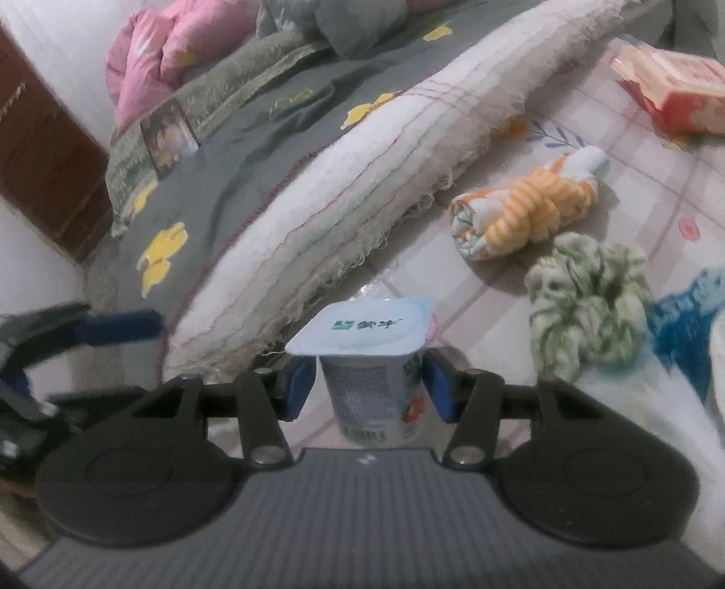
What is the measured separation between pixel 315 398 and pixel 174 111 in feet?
1.708

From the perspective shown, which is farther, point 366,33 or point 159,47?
point 159,47

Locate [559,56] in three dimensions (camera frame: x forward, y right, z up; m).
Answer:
(0.245, 0.190, 0.224)

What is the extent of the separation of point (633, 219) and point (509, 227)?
115mm

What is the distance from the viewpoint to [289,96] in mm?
407

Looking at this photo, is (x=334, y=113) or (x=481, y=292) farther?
(x=334, y=113)

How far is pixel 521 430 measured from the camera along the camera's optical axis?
15.0 centimetres

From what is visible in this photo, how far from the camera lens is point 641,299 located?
0.144m

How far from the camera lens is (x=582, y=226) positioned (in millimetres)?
207

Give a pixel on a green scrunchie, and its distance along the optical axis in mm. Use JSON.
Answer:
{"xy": [589, 304], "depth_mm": 155}

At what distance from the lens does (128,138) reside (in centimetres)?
47.5

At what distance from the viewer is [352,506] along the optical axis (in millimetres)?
45

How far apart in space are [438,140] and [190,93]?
47.8 centimetres

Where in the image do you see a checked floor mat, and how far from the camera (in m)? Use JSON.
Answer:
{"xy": [644, 181], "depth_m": 0.201}

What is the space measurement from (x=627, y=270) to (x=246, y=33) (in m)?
0.974

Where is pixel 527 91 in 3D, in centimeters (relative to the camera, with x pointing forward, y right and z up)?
(23.6, 13.5, 16.3)

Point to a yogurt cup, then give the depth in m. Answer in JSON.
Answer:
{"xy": [372, 363], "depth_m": 0.112}

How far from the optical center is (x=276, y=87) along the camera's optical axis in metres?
0.452

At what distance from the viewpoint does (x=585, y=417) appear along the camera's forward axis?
0.217ft

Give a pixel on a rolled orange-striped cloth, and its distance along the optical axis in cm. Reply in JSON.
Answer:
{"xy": [526, 218], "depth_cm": 18.5}
